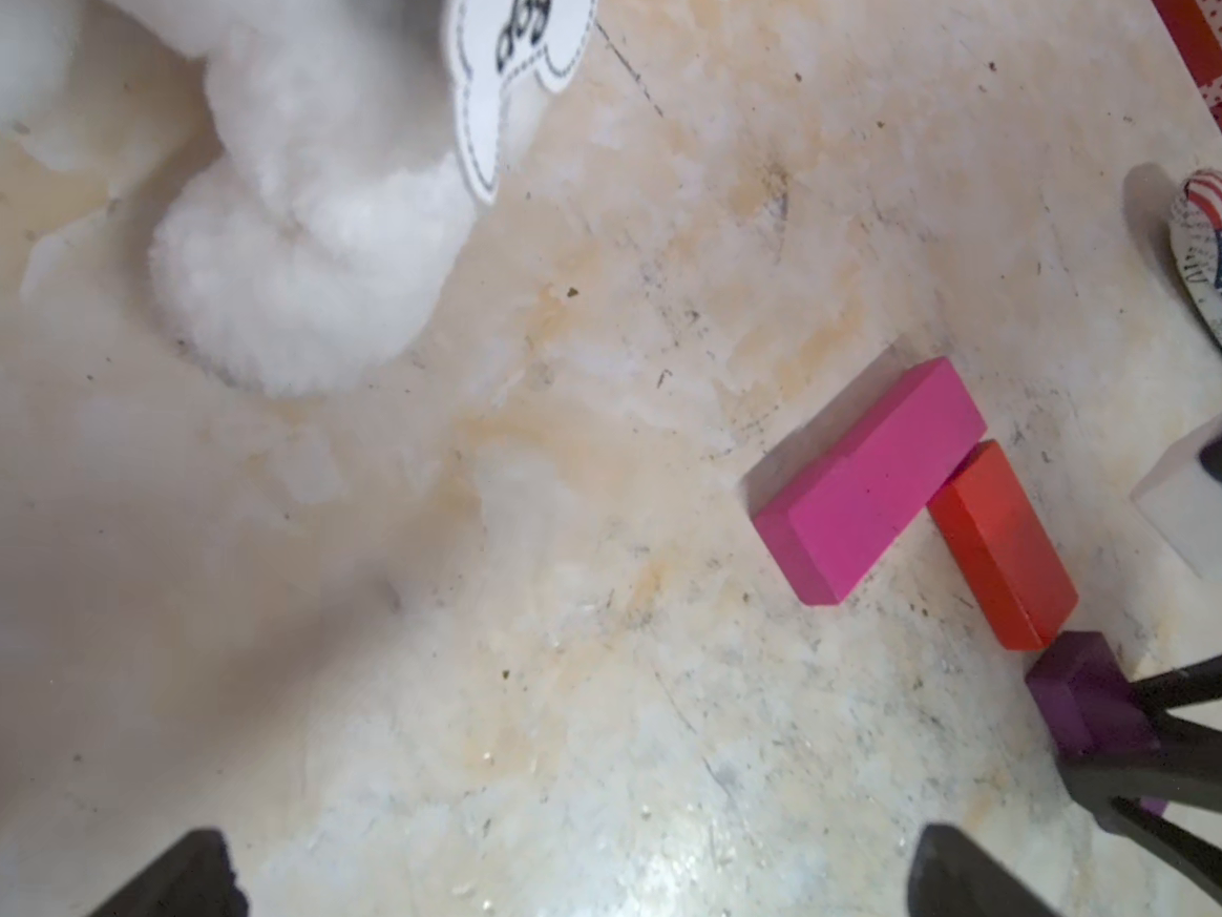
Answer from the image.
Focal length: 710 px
Width-wise, the pink block at (845, 508) comes in at 32mm.
The overall length of the red block at (986, 517) works out to 61mm.
The segment joining the red block at (986, 517) and the pink block at (845, 508) has a length of 62mm.
The breadth of the red block at (986, 517) is about 30mm.
